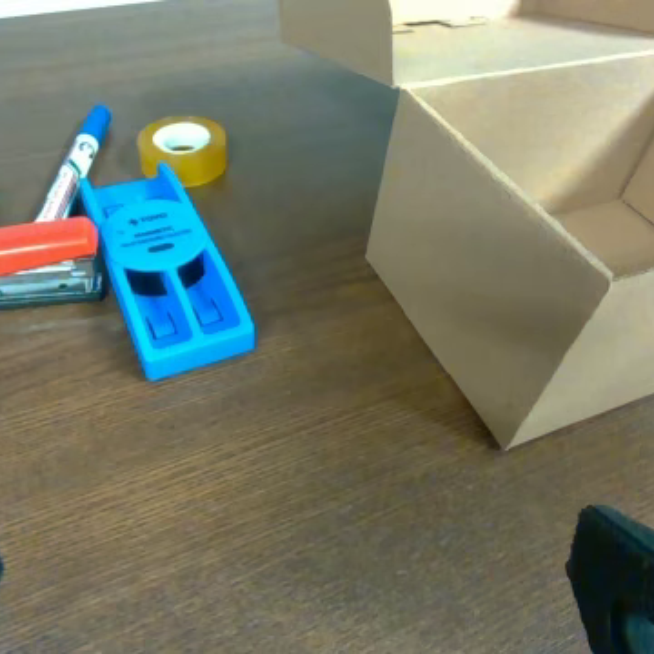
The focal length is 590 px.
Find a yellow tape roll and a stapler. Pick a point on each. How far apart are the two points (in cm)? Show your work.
Yellow tape roll: pixel (184, 138), depth ≈ 37.5 cm
Stapler: pixel (13, 266), depth ≈ 27.2 cm
Difference across the image ≈ 11.0 cm
Depth difference = 37.5 − 27.2 = 10.3 cm
Straight-line distance = √(difference across the image² + depth difference²) = √(11.0² + 10.3²) = 15.1 cm
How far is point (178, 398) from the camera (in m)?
0.266
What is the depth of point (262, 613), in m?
0.209
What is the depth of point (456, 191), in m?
0.242
